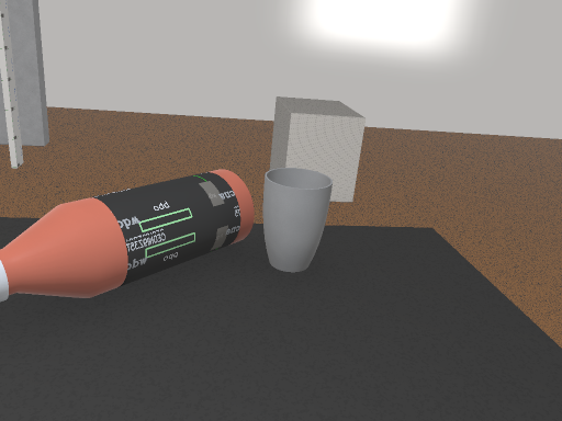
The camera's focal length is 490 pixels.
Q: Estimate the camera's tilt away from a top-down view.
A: ~68 deg
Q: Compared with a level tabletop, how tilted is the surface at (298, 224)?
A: ~86 deg
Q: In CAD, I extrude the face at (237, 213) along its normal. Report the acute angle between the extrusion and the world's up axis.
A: ~75 deg
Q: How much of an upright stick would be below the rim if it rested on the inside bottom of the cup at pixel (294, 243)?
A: ~6.7 cm
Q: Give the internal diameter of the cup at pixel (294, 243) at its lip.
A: ~4.7 cm
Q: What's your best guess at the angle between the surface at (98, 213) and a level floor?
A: ~24 deg
